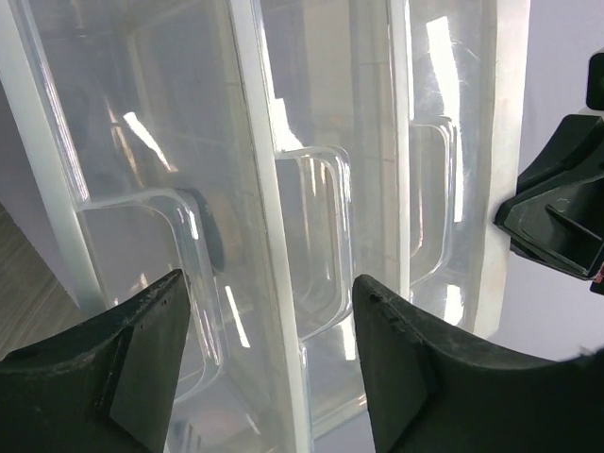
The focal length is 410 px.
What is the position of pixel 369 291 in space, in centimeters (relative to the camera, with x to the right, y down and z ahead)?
(1.9, 1.9, 11.8)

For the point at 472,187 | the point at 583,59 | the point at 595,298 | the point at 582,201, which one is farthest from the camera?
the point at 595,298

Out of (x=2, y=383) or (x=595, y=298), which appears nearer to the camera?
(x=2, y=383)

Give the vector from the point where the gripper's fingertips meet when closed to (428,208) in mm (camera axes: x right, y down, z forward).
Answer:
(80, -29, 74)

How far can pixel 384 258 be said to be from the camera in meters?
0.21

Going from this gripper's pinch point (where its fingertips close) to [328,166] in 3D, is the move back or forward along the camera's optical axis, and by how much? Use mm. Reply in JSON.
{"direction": "forward", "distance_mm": 35}

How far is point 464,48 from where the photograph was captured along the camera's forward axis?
7.95 inches

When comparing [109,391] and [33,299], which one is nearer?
[109,391]

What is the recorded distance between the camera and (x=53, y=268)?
16.12 inches

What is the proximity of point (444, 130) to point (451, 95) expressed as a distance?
0.02 meters

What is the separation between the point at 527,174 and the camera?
0.845ft

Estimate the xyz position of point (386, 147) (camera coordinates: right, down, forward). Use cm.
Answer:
(3.9, -3.7, 19.5)

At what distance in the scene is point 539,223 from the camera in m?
0.24

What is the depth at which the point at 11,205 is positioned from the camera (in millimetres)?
374

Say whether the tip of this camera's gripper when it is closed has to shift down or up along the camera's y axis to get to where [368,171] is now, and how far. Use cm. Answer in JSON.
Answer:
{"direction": "up", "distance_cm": 4.6}

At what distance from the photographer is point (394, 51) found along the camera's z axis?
17.7 centimetres

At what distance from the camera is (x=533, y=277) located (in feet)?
1.92

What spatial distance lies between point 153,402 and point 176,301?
32mm

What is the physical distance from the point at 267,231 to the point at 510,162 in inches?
5.96

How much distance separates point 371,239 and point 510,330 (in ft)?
1.69

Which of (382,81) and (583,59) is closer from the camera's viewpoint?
(382,81)

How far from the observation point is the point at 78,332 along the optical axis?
0.08 m

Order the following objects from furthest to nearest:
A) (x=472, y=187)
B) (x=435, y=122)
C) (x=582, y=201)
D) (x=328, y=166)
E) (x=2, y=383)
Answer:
(x=582, y=201), (x=472, y=187), (x=435, y=122), (x=328, y=166), (x=2, y=383)

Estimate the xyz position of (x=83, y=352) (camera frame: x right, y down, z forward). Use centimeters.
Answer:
(-3.9, 2.2, 7.0)

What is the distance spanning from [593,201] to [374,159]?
0.519ft

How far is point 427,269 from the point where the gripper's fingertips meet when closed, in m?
0.12

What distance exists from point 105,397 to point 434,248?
19.6cm
